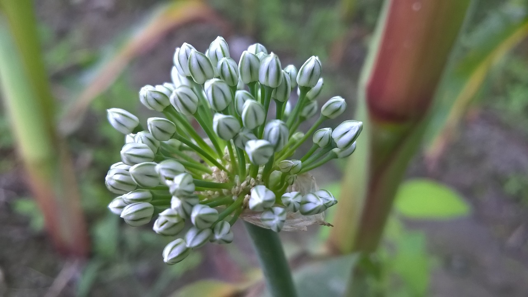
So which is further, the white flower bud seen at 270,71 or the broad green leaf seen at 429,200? The broad green leaf.
